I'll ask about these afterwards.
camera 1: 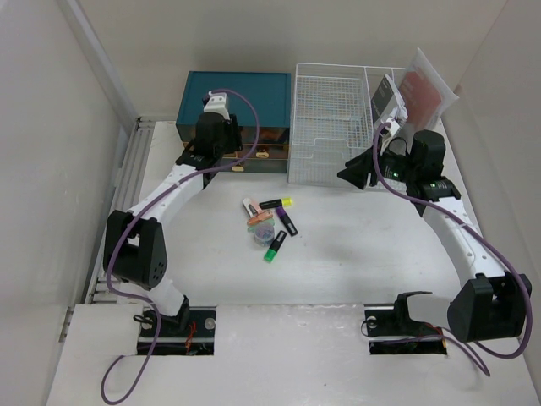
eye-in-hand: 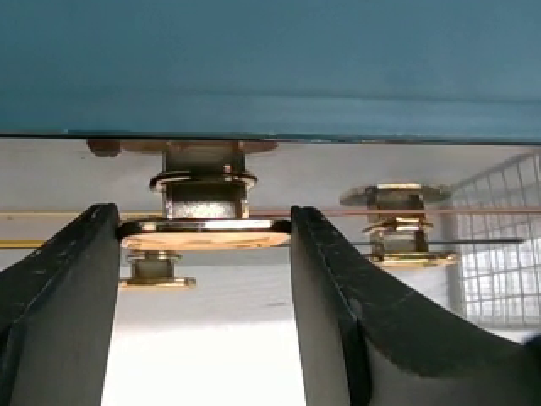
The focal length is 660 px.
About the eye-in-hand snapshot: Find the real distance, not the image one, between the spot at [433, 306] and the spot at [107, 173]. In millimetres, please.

As the crow flies, the spot at [433, 306] to the spot at [107, 173] is 78 millimeters.

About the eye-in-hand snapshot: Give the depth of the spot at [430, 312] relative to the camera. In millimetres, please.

The range from the camera to the spot at [430, 312] is 88 millimeters.

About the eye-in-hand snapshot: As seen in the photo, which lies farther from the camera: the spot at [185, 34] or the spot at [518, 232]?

Depth comparison of the spot at [185, 34] and the spot at [518, 232]: the farther is the spot at [518, 232].

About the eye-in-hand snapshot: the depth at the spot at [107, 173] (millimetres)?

The estimated depth of the spot at [107, 173] from the camera is 141 millimeters.

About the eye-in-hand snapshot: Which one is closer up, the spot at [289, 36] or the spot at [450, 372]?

Of the spot at [289, 36] and the spot at [450, 372], nearest the camera position is the spot at [450, 372].

